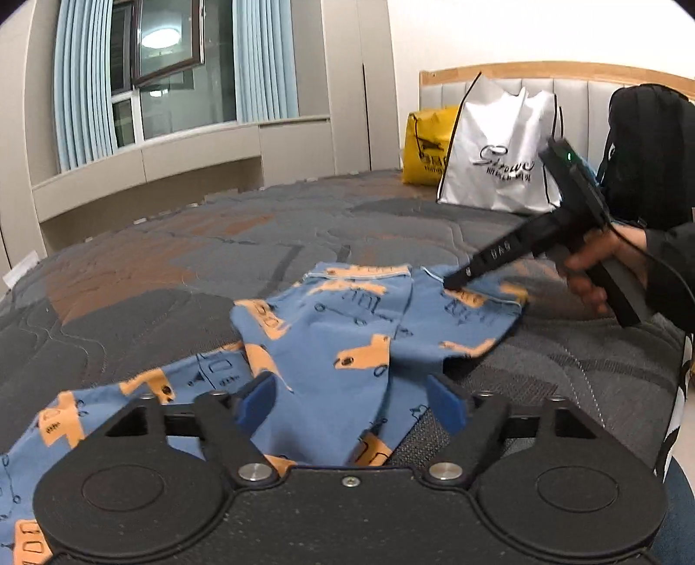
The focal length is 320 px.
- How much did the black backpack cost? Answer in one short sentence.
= I can't tell the backpack's price from this photo.
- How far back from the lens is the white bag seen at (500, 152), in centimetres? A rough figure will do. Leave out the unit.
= 61
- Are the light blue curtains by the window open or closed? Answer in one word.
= Open
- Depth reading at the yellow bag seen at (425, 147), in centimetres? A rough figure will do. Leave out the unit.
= 85
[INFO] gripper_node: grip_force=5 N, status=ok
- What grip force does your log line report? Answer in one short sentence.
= The log reports a grip force of 5 N.
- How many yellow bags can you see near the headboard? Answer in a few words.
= One yellow bag
